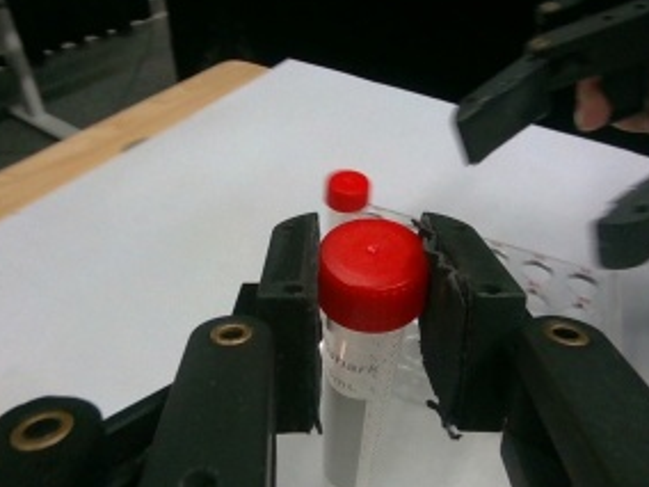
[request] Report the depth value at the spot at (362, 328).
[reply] around 8.3 cm
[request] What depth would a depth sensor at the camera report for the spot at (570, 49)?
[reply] around 18.1 cm
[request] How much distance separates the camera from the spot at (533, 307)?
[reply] around 25.5 cm
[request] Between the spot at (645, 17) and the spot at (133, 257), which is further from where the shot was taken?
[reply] the spot at (133, 257)
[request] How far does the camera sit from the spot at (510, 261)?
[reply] around 27.7 cm
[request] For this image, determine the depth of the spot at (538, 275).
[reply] around 27.2 cm
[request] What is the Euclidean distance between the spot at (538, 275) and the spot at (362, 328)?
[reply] around 21.9 cm
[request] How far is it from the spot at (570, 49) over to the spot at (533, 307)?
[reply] around 12.9 cm
